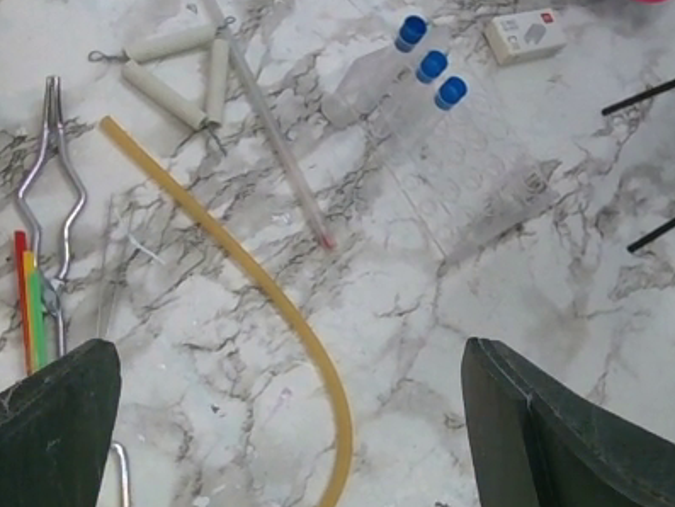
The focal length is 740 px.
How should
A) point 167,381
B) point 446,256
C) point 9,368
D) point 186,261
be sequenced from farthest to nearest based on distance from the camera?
1. point 446,256
2. point 186,261
3. point 167,381
4. point 9,368

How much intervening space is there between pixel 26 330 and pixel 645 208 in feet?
1.36

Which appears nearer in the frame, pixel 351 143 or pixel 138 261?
pixel 138 261

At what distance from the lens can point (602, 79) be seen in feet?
1.81

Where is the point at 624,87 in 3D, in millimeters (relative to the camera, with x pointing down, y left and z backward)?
(-125, -217, -559)

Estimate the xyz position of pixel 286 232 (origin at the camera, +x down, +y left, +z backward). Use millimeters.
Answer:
(-12, 30, -425)

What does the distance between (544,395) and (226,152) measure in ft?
1.12

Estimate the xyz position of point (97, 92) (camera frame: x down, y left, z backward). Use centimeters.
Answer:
(-9.0, 13.5, -41.4)

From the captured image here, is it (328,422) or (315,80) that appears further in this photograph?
(315,80)

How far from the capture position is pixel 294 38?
471 millimetres

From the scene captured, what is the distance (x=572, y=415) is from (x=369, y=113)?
381 millimetres

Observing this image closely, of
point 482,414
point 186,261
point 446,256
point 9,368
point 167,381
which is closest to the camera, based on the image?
point 482,414

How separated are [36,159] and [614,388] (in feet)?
1.21

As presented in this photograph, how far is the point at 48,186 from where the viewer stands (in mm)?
387

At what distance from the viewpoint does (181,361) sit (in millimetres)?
381

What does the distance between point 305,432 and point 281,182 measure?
5.68 inches

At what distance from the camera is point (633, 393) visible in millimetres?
469

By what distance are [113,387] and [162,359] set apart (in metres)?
0.24

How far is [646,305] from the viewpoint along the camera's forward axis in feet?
1.63

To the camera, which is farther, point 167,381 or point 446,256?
point 446,256

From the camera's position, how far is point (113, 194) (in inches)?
15.63

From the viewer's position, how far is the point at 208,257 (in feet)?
1.32

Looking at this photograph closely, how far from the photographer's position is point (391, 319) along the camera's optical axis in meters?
0.43
